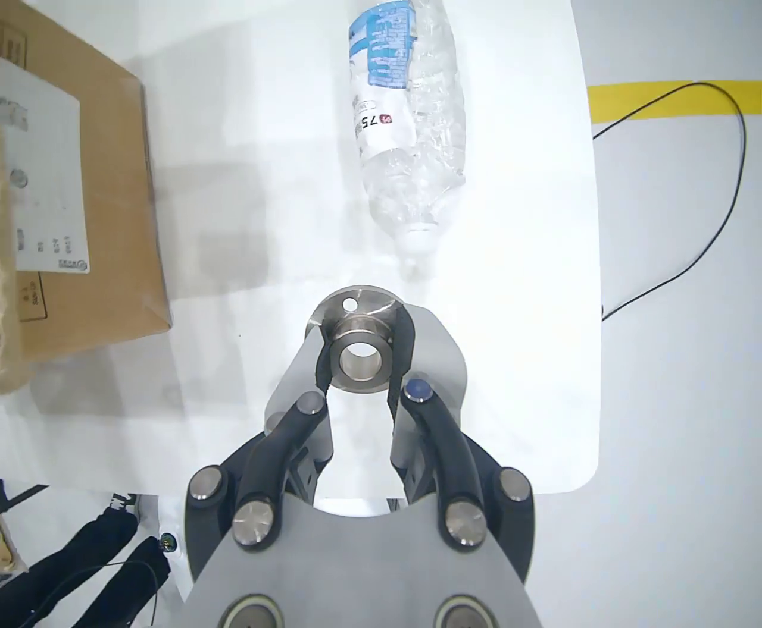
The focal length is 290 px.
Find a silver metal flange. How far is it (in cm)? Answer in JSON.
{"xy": [358, 317], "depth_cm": 12.4}
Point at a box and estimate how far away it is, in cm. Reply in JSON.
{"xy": [107, 295], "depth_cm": 21.9}
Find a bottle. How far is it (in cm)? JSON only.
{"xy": [403, 64], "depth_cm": 17.7}
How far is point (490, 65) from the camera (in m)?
0.216
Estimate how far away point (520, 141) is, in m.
0.221
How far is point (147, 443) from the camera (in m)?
0.302
